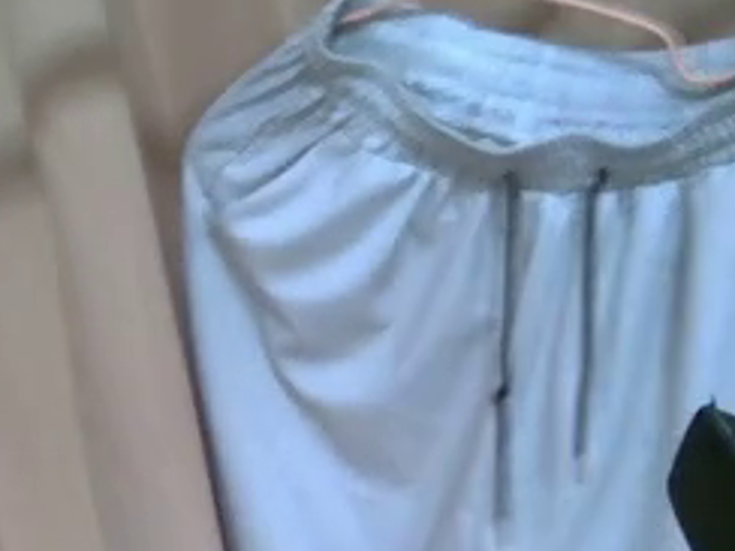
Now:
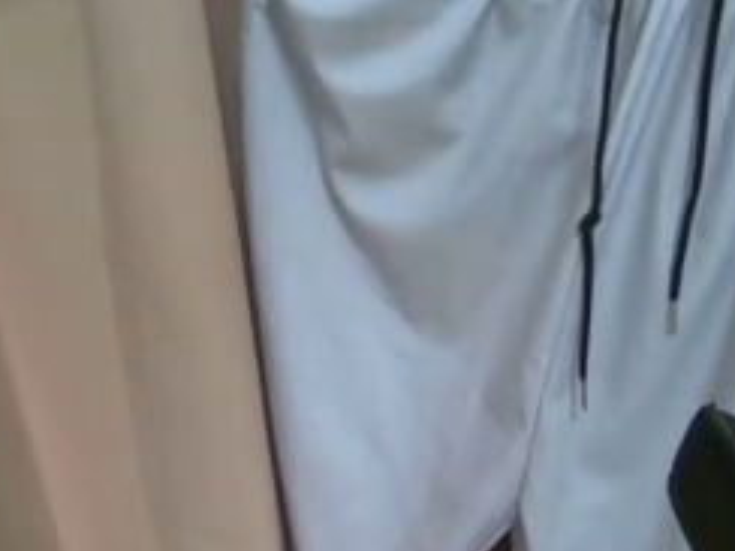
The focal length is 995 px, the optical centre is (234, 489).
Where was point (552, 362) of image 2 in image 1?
[485, 509]
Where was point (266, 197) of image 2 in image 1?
[225, 367]
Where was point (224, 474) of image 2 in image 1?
out of view
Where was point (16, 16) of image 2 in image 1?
out of view
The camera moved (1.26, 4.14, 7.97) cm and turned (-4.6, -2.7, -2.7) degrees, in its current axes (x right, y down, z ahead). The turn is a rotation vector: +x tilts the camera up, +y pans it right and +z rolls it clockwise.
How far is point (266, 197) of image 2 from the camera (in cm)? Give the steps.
Same point in image 1: (225, 367)
Lens distortion: small
With the camera's turn undone = (225, 367) rotated by (4.6, 2.7, 2.7) degrees = (280, 286)
Disparity in y = 286 - 197 = 89 px
Pixels from centre = 286 - 489 = -203 px
Depth = (focal length · move down - pixels from centre · move ahead) / disparity = (995 · 4.14 - (-203) · 7.97) / 89 = (4119.3 - (-1617.91)) / 89 = 5737.21 / 89 = 64.5 cm
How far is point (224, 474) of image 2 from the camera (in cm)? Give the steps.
Same point in image 1: out of view, so can't triangulate
Depth ≈ 76.9 cm
